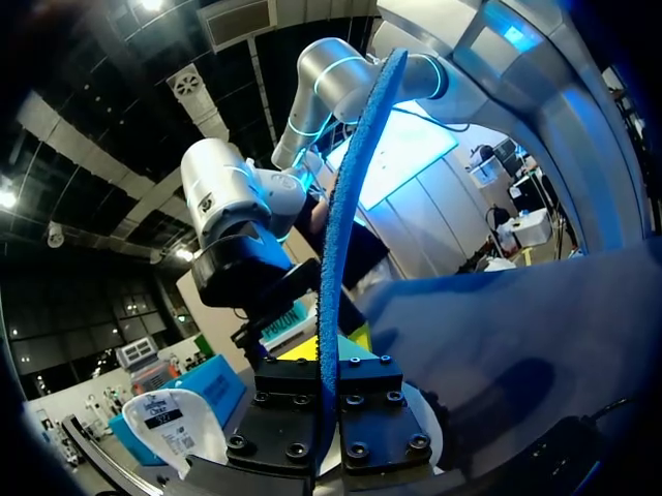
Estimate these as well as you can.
Query: closest to cam between the insole @ (345,207) and the spot at pixel (298,198)?
Result: Comparing the insole @ (345,207) with the spot at pixel (298,198), the nearer to the camera is the insole @ (345,207).
Query: What is the depth value of the spot at pixel (339,149)? No need to be exact.
Result: The range from the camera to the spot at pixel (339,149) is 73 in.
Query: What's the camera depth reading for the spot at pixel (450,313)? No need to be exact.
Result: The distance between the lens and the spot at pixel (450,313) is 13 in.
Query: I want to know how far the spot at pixel (263,191) is from the camera. No need to be exact.
Result: The spot at pixel (263,191) sits 12 in from the camera.
Query: What's the distance to the spot at pixel (487,269) from the camera position? No need to be exact.
Result: The camera is separated from the spot at pixel (487,269) by 55 in.
Query: Say the depth of the spot at pixel (213,262). No need to be exact.
Result: The spot at pixel (213,262) appears at a camera distance of 6 in.
